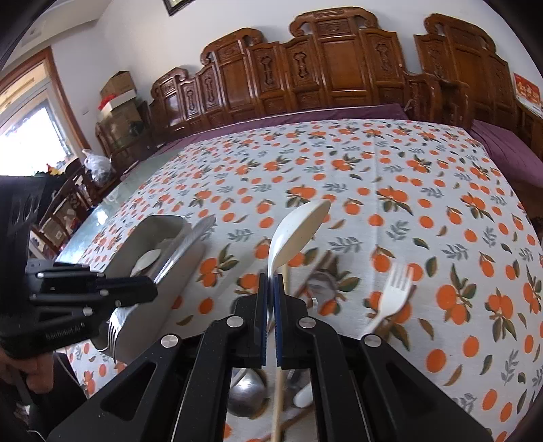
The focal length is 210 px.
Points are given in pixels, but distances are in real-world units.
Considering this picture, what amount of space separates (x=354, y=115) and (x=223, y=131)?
80.2 centimetres

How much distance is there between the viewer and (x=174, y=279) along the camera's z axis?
0.23 metres

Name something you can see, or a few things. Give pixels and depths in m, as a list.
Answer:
- white ladle-spoon (296, 231): 0.123 m
- blurred metal spoon (245, 394): 0.138 m
- white plastic fork (395, 296): 0.157 m

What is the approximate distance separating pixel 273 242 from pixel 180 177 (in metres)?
0.49

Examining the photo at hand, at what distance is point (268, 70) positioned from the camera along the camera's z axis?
1.03 metres

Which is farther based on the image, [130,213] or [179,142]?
[179,142]

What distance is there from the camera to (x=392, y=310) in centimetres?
15.0

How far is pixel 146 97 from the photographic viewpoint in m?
1.52

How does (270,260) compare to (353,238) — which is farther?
(353,238)

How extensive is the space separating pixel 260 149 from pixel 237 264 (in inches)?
13.54

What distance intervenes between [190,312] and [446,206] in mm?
355

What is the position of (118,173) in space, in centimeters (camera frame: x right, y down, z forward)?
(-137.2, -50.7, 146.9)

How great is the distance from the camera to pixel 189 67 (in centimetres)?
120.9

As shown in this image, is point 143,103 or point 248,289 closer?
point 248,289

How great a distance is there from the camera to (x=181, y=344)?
0.07 metres

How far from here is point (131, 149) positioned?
1.52 metres

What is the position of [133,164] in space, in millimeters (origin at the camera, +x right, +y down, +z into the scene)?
(-1186, -565, 1460)

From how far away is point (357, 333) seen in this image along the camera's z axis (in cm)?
15.3
